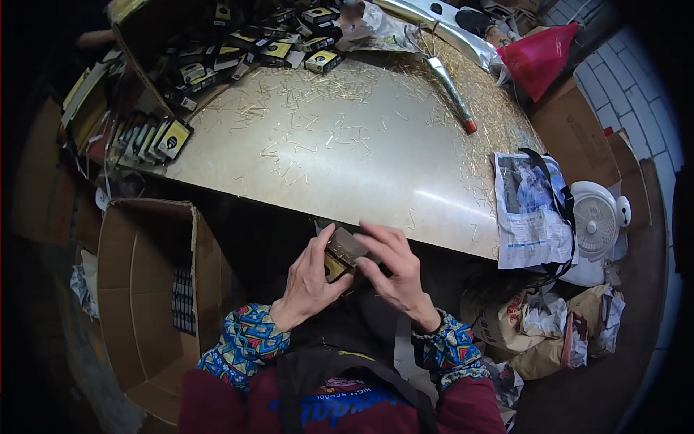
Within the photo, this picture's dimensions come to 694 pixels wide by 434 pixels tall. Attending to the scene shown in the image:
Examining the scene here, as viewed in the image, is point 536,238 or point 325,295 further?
point 536,238

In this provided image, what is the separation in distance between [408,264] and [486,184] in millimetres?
316

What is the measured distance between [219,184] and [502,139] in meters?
0.68

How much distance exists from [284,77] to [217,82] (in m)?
0.15

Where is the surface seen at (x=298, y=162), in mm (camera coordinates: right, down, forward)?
(-86, -102, 362)

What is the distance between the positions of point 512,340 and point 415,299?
0.77 m

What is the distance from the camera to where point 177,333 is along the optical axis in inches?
24.40

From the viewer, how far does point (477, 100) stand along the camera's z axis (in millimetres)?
479

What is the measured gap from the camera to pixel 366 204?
0.37 meters

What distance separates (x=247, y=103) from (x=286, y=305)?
1.261ft

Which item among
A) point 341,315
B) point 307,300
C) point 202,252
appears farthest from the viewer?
point 341,315

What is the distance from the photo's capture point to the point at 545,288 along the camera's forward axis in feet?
2.13

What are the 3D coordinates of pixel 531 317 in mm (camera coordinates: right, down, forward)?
(788, 410, 656)

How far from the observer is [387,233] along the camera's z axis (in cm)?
30.0

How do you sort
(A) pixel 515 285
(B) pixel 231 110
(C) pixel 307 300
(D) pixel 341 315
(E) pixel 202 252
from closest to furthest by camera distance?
(C) pixel 307 300, (B) pixel 231 110, (E) pixel 202 252, (D) pixel 341 315, (A) pixel 515 285

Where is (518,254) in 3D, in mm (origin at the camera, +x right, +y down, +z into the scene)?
(373, 69, 384)

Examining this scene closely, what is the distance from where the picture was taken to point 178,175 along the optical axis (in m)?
0.32

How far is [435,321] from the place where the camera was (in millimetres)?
303

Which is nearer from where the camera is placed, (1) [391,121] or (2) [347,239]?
(2) [347,239]

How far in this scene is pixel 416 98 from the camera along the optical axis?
1.420ft

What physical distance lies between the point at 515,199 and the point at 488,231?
0.403 feet

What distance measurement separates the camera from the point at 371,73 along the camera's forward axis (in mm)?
425

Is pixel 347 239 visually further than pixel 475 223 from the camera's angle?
No
